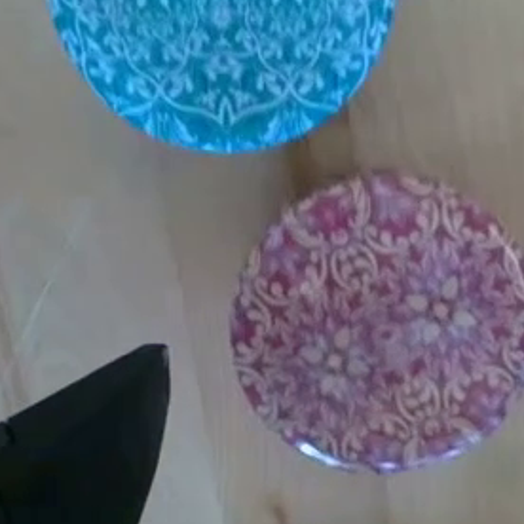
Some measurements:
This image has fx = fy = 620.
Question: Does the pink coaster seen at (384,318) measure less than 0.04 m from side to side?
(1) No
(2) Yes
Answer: (1) No

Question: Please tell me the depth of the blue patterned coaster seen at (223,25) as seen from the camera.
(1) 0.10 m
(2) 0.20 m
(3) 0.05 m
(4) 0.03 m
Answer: (1) 0.10 m

